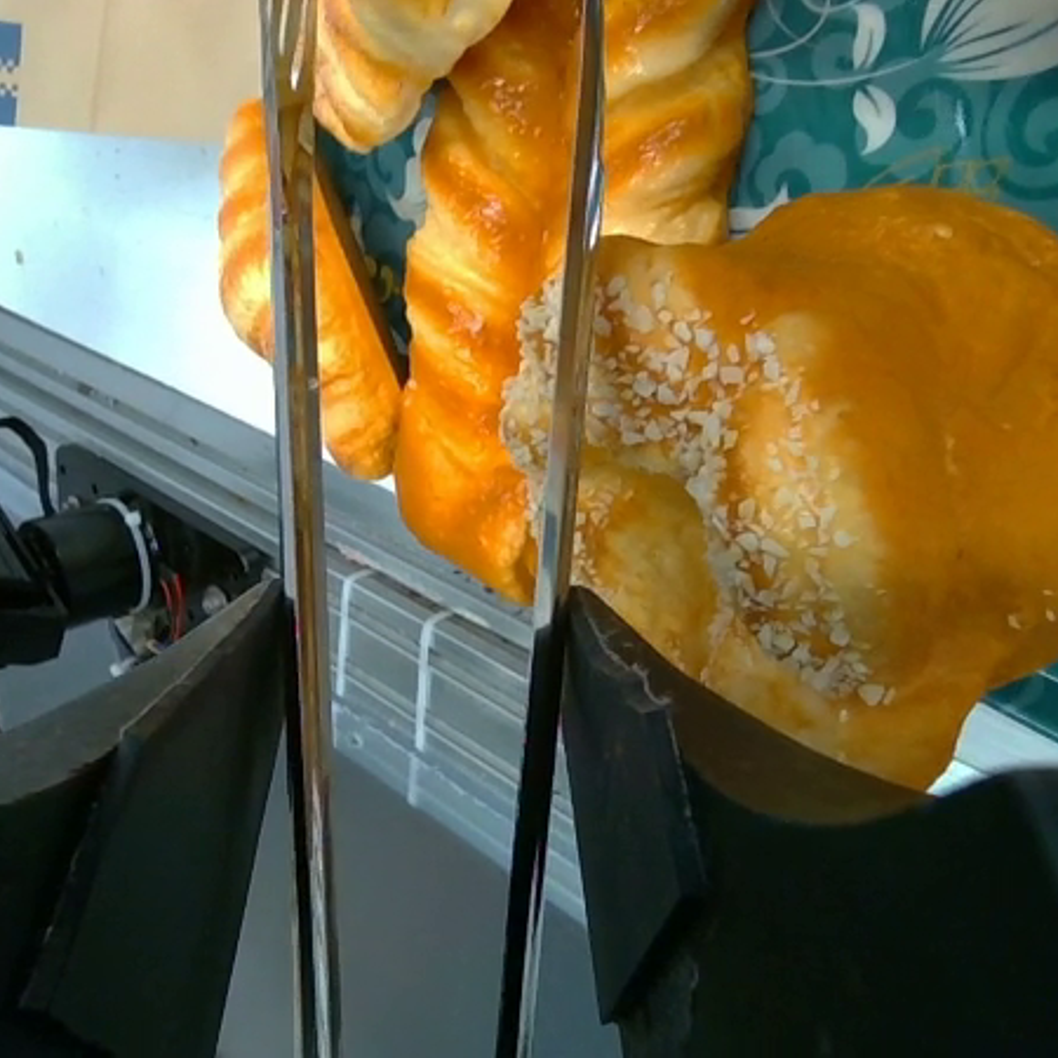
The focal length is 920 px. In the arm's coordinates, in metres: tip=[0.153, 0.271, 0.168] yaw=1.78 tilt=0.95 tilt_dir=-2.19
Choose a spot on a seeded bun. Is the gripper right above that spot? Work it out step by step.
Seeded bun: pixel (894, 464)
Spot straight below the gripper: (689, 517)
Error right in the image ~ 0.056 m
Error up in the image ~ 0.026 m
Image right, in the arm's axes = (cos(yaw), sin(yaw)) = (cos(1.78), sin(1.78)) = (-0.208, 0.978)
Image up, in the arm's axes = (-sin(yaw), cos(yaw)) = (-0.978, -0.208)
Move = error right * image right + error up * image up = 0.056 * (-0.208, 0.978) + 0.026 * (-0.978, -0.208) = (-0.037, 0.049) m
New position = tip + move = (0.153, 0.271) + (-0.037, 0.049) = (0.116, 0.320) m
Length of the move = sqrt((-0.037)**2 + 0.049**2) = 0.061 m
Lined up (within 0.02 m)? 0.061 >= 0.02, so no
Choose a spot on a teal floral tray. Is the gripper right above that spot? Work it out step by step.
Teal floral tray: pixel (920, 57)
Spot straight below the gripper: (689, 517)
Error right in the image ~ 0.017 m
Error up in the image ~ 0.104 m
Image right, in the arm's axes = (cos(yaw), sin(yaw)) = (cos(1.78), sin(1.78)) = (-0.208, 0.978)
Image up, in the arm's axes = (-sin(yaw), cos(yaw)) = (-0.978, -0.208)
Move = error right * image right + error up * image up = 0.017 * (-0.208, 0.978) + 0.104 * (-0.978, -0.208) = (-0.105, -0.005) m
New position = tip + move = (0.153, 0.271) + (-0.105, -0.005) = (0.048, 0.266) m
Length of the move = sqrt((-0.105)**2 + (-0.005)**2) = 0.105 m
Lined up (within 0.02 m)? 0.105 >= 0.02, so no
